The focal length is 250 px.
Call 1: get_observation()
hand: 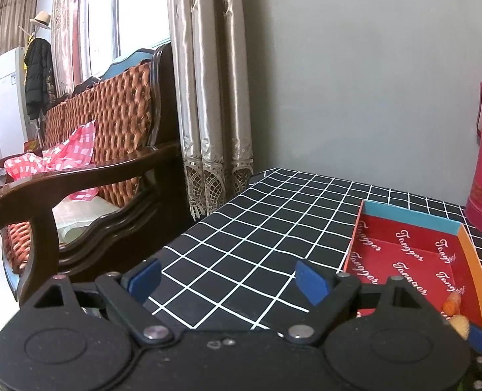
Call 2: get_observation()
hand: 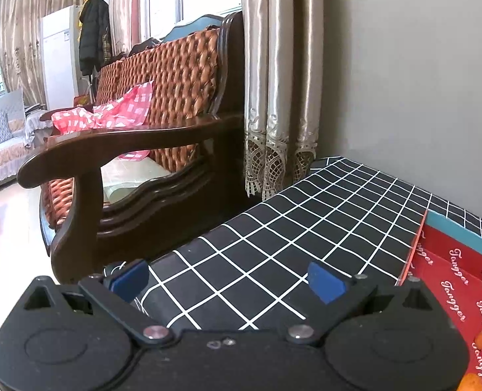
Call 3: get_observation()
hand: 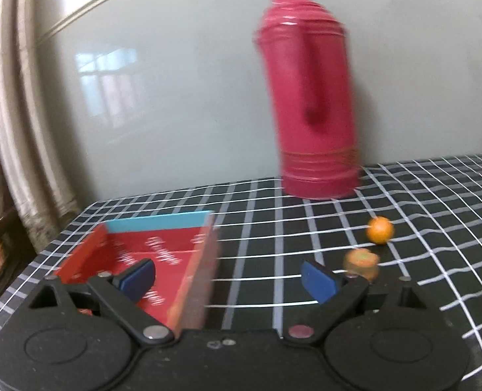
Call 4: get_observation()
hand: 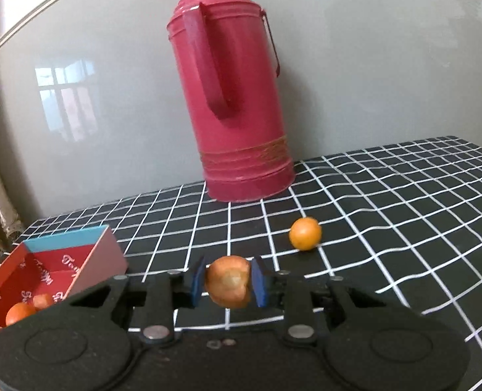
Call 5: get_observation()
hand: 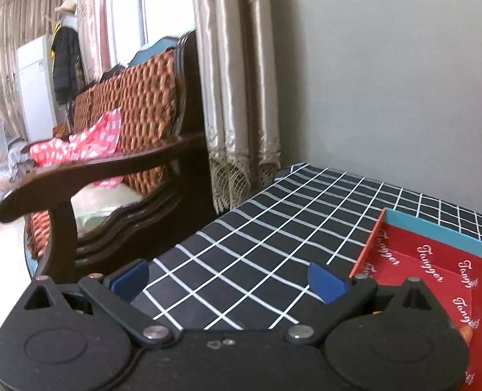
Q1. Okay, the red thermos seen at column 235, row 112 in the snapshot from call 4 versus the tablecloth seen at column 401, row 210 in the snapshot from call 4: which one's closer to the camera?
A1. the tablecloth

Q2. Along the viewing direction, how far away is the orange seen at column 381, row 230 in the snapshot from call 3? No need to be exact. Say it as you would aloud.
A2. twenty-four centimetres

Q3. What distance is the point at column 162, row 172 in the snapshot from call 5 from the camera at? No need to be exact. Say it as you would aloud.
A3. sixty-eight centimetres

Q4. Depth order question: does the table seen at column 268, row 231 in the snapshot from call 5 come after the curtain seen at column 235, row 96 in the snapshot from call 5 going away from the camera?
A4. no

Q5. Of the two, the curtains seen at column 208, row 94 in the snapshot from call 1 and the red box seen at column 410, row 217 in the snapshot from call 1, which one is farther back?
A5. the curtains

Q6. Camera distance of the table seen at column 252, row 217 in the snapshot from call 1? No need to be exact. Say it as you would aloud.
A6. forty centimetres

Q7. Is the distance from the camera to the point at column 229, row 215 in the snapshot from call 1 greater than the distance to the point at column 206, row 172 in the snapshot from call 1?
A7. no

